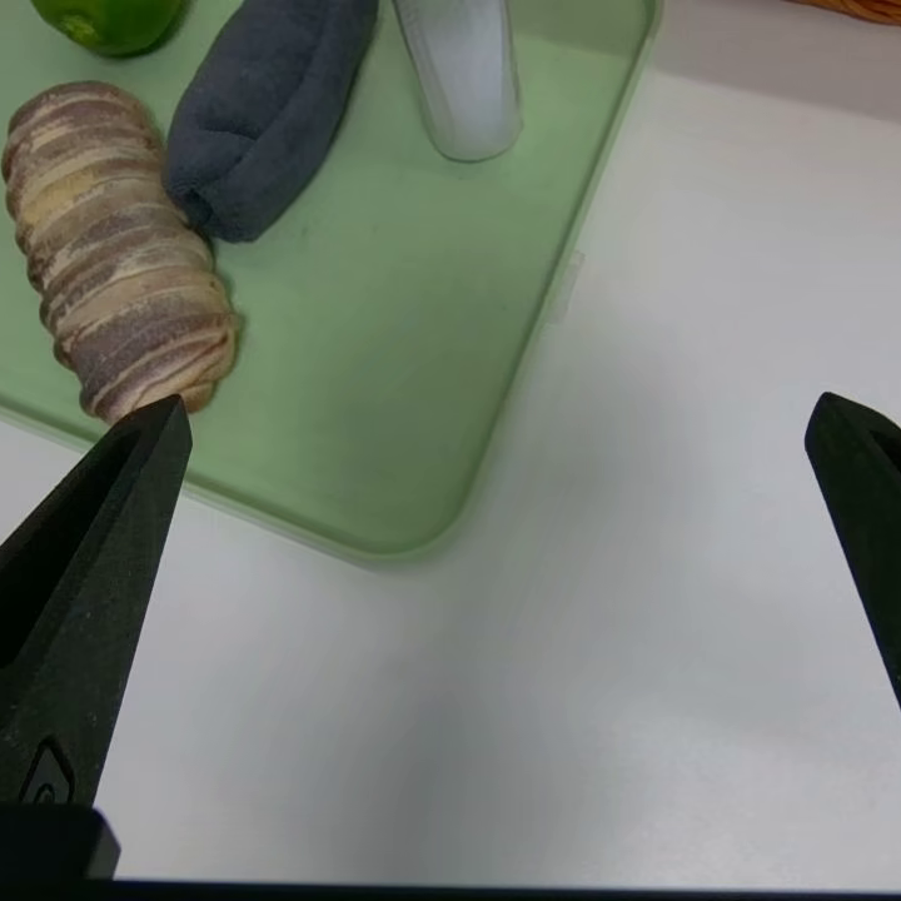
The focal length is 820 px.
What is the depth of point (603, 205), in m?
0.319
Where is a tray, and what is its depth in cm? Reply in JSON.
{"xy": [394, 283], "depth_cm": 32.4}
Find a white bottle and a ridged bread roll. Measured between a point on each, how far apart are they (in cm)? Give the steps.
White bottle: at (466, 58), depth ≈ 27.0 cm
Ridged bread roll: at (138, 317), depth ≈ 29.3 cm
Difference in the image plane ≈ 14.4 cm
Depth difference = 29.3 - 27.0 = 2.3 cm
Distance = √(difference in the image plane² + depth difference²) = √(14.4² + 2.3²) = 14.6 cm
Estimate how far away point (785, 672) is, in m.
0.270
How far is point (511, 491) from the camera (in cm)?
29.9
